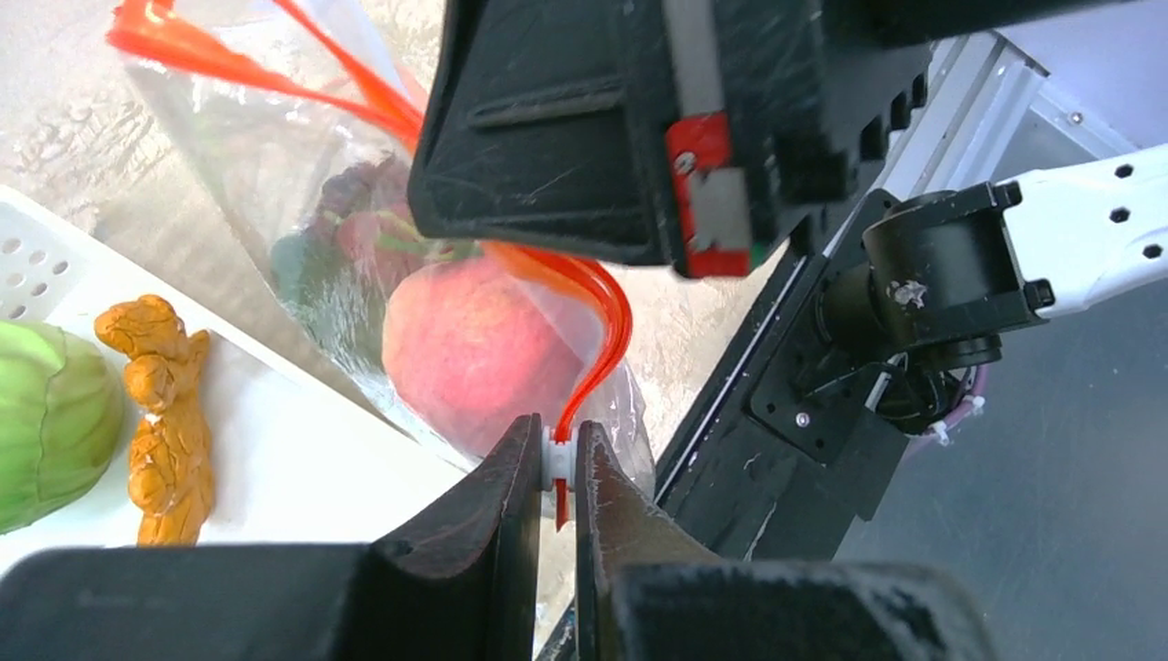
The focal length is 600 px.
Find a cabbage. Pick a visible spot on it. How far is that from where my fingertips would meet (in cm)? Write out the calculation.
Where the fingertips would meet: pixel (562, 431), depth ≈ 14.8 cm
Cabbage: pixel (62, 400), depth ≈ 26.2 cm
Ahead = object depth - fingertip depth = 26.2 - 14.8 = 11.4 cm
Right of the fingertips ≈ -22.8 cm
Down from the fingertips ≈ 0.5 cm
Straight-line distance = sqrt(ahead^2 + right^2 + down^2) = sqrt(11.4^2 + (-22.8)^2 + 0.5^2) = 25.5 cm
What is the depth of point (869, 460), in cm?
39.8
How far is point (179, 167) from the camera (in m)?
0.36
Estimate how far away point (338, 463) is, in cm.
34.3
